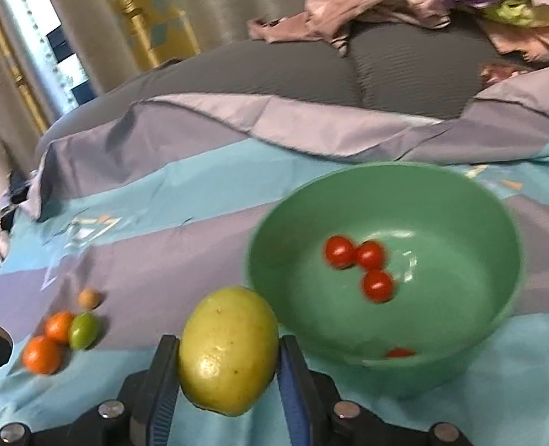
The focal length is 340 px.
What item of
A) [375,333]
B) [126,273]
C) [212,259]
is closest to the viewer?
[375,333]

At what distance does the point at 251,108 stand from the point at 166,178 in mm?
206

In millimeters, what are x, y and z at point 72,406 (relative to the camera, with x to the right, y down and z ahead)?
(-191, 174, 247)

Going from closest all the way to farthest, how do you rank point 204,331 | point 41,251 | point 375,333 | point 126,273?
point 204,331 → point 375,333 → point 126,273 → point 41,251

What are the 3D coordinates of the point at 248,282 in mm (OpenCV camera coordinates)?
(-17, 40, 222)

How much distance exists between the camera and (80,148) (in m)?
0.621

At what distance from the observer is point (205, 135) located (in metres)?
0.591

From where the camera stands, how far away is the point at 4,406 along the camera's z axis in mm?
223

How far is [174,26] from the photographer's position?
913 millimetres

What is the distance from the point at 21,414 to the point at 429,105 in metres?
0.694

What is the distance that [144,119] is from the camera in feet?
1.960

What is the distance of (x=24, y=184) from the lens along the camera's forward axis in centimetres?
72.8

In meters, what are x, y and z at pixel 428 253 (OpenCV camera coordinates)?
(0.143, 0.025, 0.289)

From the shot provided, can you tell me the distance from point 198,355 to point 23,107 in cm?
141.2

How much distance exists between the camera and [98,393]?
257 millimetres

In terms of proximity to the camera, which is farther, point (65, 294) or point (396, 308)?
point (65, 294)

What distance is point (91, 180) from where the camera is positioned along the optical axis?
663 millimetres

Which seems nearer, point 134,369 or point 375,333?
point 375,333

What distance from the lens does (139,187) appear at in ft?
2.045

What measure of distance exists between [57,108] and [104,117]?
1.900 feet

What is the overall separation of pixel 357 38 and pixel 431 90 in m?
0.155

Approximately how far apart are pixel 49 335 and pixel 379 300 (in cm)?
35.1
